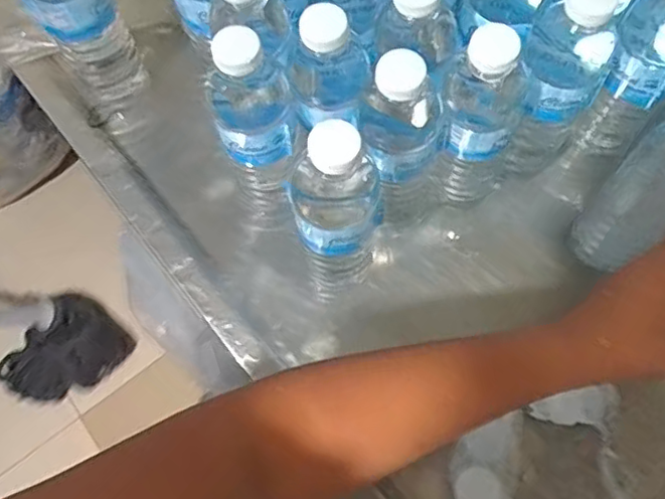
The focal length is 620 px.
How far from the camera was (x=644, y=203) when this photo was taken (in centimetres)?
46.6

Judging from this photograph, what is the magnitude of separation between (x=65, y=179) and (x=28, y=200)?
0.101 meters

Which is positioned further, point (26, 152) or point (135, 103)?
point (26, 152)

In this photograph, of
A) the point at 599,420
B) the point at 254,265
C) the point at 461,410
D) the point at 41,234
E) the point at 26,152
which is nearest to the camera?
the point at 461,410

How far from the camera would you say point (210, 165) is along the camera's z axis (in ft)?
2.000

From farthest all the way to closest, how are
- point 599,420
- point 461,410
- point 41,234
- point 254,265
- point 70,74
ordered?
point 41,234 > point 70,74 > point 254,265 > point 599,420 > point 461,410

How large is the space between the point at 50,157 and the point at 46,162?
1.6cm

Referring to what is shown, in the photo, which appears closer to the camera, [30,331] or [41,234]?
[30,331]

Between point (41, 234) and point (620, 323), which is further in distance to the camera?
point (41, 234)

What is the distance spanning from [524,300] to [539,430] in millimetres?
103

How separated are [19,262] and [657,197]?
1.710 meters

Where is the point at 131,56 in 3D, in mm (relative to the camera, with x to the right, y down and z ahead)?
(-186, -179, 574)

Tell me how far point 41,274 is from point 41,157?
1.758 feet

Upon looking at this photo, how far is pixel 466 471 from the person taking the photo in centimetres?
47.0

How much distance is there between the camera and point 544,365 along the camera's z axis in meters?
0.375

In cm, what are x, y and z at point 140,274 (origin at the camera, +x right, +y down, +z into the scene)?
(-33.6, 4.2, 110.5)

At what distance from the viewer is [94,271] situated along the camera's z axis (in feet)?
6.181

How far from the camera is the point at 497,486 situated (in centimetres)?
46.5

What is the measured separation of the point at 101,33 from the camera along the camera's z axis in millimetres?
523

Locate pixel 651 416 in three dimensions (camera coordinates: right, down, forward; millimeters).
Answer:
(254, 132, 492)

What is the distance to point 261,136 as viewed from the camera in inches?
17.60

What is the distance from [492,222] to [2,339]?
1.222 meters

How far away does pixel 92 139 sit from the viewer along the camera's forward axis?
605mm
